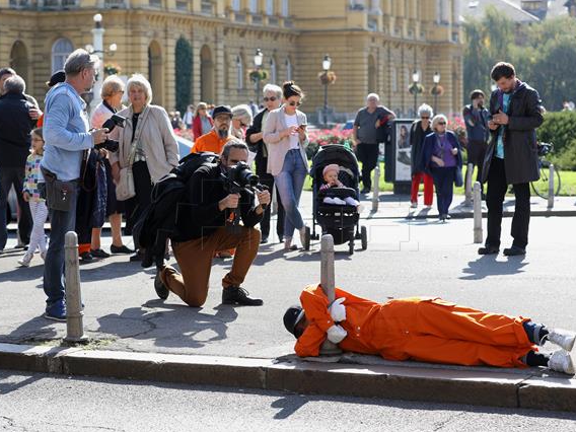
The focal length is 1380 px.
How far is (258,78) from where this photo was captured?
234ft

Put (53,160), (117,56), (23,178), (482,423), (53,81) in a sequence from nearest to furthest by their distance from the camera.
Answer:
(482,423)
(53,160)
(53,81)
(23,178)
(117,56)

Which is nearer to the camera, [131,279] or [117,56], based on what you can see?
[131,279]

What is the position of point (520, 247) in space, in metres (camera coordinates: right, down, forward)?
(2.55, 0.35, 15.24)

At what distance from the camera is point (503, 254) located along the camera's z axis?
15.3 meters

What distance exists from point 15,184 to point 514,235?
5777mm

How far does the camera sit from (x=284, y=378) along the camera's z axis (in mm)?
8629

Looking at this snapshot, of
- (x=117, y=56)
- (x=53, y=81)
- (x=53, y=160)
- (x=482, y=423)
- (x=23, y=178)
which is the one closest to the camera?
(x=482, y=423)

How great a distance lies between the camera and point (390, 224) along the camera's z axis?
66.6ft

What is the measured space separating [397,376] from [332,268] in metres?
0.93

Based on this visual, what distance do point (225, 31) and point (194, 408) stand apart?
7182 centimetres

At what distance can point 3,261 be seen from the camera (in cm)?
1510

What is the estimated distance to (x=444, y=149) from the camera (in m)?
20.8

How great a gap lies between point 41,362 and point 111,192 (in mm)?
6292

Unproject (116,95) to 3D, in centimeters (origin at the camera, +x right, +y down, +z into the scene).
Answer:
(-181, -127, 1455)

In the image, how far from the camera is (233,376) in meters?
8.77

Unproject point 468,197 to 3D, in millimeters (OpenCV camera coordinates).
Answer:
(3023, -315, 23351)

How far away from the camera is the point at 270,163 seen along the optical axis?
16.1 metres

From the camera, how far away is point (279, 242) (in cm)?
1710

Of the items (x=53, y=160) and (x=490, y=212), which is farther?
(x=490, y=212)

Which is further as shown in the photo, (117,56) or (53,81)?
(117,56)

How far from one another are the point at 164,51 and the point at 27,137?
179 ft

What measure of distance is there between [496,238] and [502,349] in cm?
684
